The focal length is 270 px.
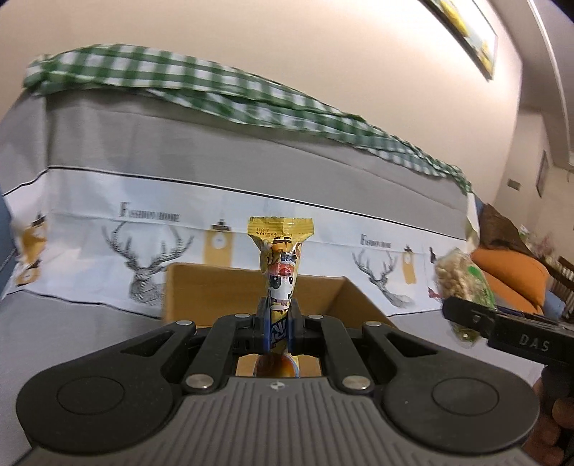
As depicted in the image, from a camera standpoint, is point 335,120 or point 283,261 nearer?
point 283,261

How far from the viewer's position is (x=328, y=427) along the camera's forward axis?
45 mm

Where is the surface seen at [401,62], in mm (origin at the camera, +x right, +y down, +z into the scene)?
(466, -684, 776)

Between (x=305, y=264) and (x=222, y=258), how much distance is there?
0.204m

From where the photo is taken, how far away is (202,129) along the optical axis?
1.647 feet

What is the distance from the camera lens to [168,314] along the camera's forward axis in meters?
0.224

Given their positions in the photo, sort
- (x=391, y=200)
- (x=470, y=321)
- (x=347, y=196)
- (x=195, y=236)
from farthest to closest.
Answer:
(x=391, y=200)
(x=347, y=196)
(x=195, y=236)
(x=470, y=321)

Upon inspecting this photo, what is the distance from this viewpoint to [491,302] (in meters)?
0.162

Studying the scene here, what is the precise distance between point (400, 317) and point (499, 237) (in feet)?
2.970

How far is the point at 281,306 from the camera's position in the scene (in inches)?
5.40

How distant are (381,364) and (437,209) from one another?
41.31 inches

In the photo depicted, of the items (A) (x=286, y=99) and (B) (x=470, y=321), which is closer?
(B) (x=470, y=321)

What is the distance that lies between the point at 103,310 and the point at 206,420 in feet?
1.256

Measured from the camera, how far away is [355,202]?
0.721 meters

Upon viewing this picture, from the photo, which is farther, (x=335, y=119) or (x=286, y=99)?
(x=335, y=119)

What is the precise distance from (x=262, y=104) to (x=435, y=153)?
86.1cm

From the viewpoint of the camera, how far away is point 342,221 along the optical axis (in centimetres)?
70.7

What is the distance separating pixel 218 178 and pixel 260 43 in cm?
42.5

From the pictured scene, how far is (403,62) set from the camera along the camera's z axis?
781mm

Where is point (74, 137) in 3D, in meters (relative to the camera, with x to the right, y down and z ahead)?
(-0.396, -0.198, 0.373)

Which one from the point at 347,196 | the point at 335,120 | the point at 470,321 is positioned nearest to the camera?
the point at 470,321

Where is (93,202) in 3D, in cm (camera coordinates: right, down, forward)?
(-35.8, -7.3, 41.9)

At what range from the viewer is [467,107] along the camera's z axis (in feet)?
3.323
